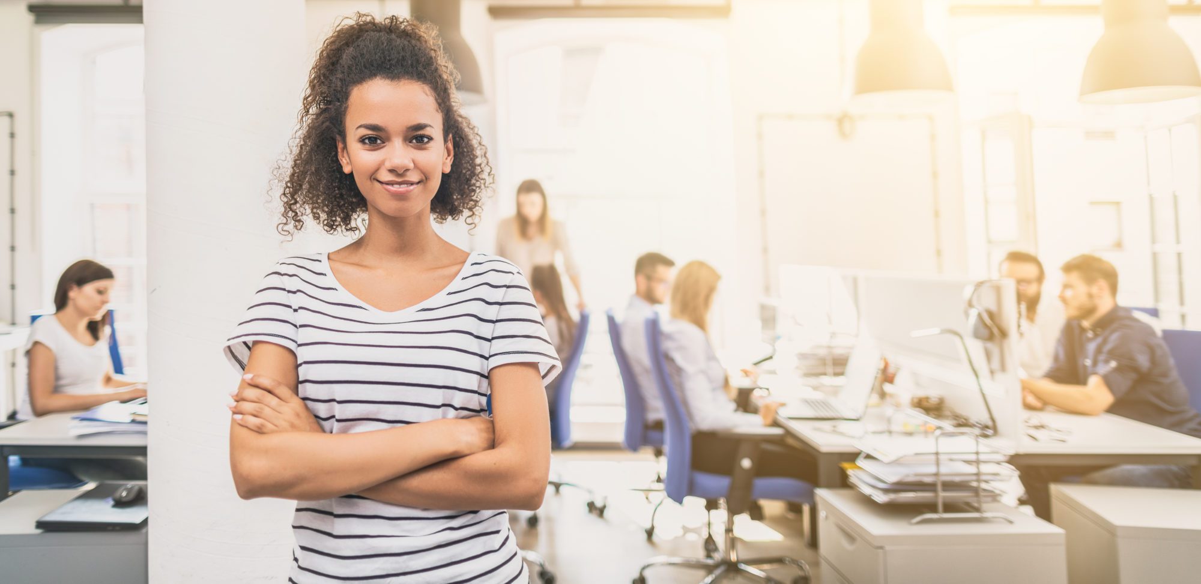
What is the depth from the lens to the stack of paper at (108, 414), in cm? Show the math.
Edges: (71, 419), (147, 414)
Real span across the view ~ 26.3 cm
Apparent span = sqrt((147 - 71)**2 + (419 - 414)**2) = 76 px
Focal length ~ 770 px
Depth = focal length * real span / apparent span = 770 * 26.3 / 76 = 266.5 cm
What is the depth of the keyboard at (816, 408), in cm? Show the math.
Edges: (779, 414), (844, 414)
Real span across the view ~ 27.0 cm
Apparent span = 844 - 779 = 65 px
Depth = focal length * real span / apparent span = 770 * 27.0 / 65 = 319.8 cm
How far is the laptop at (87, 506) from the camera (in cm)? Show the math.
Edges: (38, 518), (147, 518)
Real span across the view ~ 29.2 cm
Apparent span = 147 - 38 = 109 px
Depth = focal length * real span / apparent span = 770 * 29.2 / 109 = 206.3 cm
